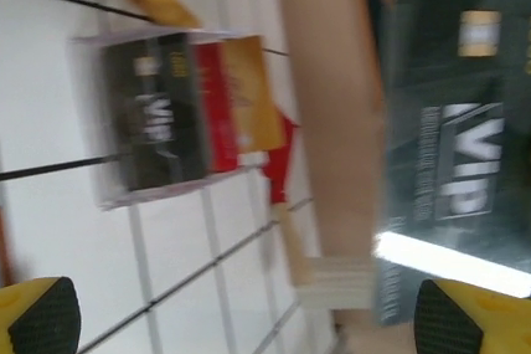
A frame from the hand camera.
Does the red VIP card seen at (215, 88) lie closer than 140 millimeters to the tips of the claw? Reply YES or NO. NO
